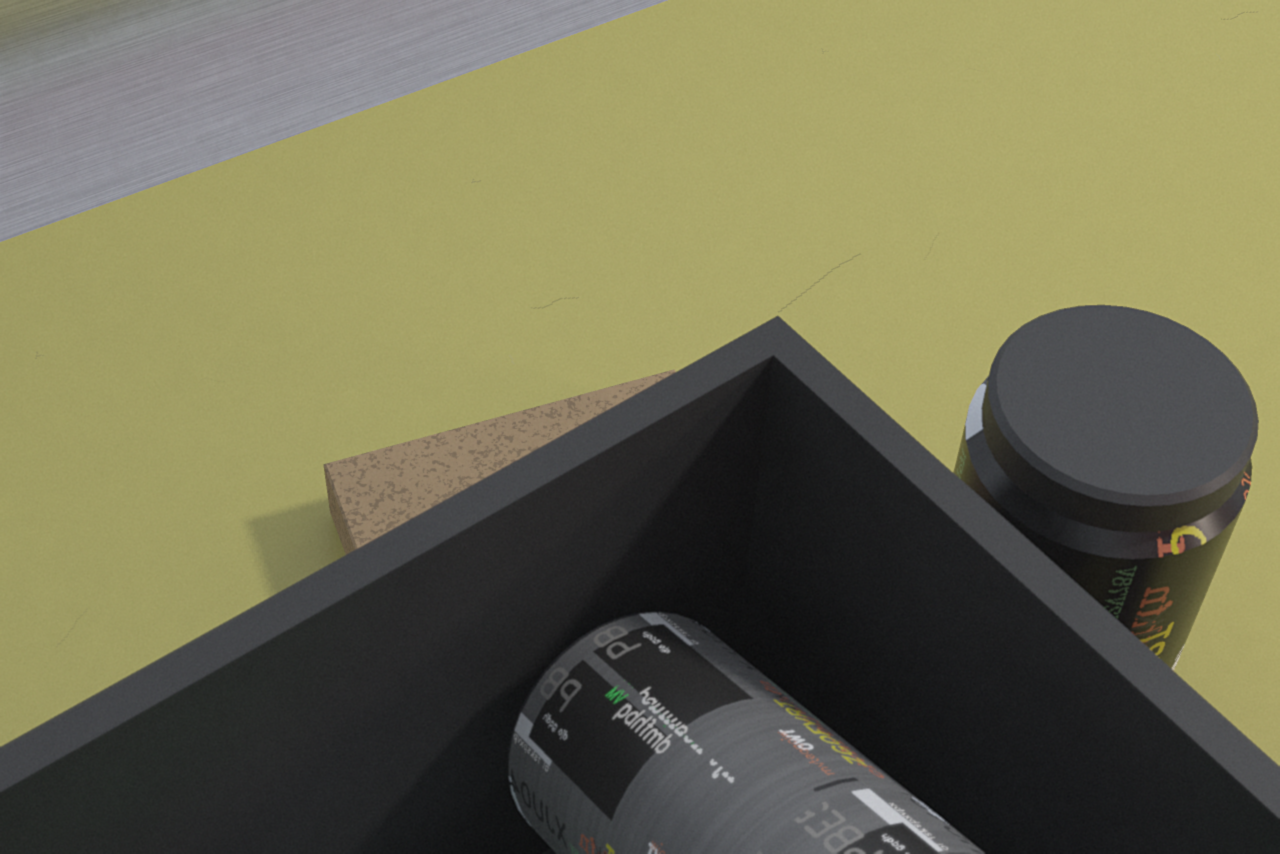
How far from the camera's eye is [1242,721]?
0.605 metres

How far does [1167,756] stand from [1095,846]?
0.049 metres

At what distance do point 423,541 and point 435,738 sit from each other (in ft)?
0.245

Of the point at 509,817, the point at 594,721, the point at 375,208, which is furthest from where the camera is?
the point at 375,208

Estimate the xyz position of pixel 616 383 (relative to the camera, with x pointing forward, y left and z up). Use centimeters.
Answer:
(68.9, 0.8, 1.5)

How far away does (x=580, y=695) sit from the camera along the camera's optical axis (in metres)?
0.464

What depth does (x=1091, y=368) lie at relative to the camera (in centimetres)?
52.2

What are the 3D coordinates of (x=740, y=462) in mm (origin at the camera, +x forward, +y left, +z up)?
(491, -25, -9)

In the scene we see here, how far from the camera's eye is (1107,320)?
1.752 feet

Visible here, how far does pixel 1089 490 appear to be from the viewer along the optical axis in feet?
1.626

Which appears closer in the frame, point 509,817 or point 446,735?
point 446,735

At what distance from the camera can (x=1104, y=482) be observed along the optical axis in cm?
49.6

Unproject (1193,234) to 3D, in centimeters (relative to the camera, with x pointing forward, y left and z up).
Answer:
(74.9, -21.2, 7.4)

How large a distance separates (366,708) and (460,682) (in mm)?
28

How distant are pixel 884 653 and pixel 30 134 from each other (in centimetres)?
45.4

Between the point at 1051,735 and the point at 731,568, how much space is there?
0.364 feet

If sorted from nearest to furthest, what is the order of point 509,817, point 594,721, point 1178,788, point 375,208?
point 1178,788, point 594,721, point 509,817, point 375,208

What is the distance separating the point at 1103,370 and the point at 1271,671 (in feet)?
0.503

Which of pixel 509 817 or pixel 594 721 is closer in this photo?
pixel 594 721

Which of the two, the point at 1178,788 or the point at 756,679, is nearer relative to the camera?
the point at 1178,788

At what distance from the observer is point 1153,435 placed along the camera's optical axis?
0.507 metres

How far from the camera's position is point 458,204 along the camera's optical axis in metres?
0.747

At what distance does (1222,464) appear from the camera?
0.501 m
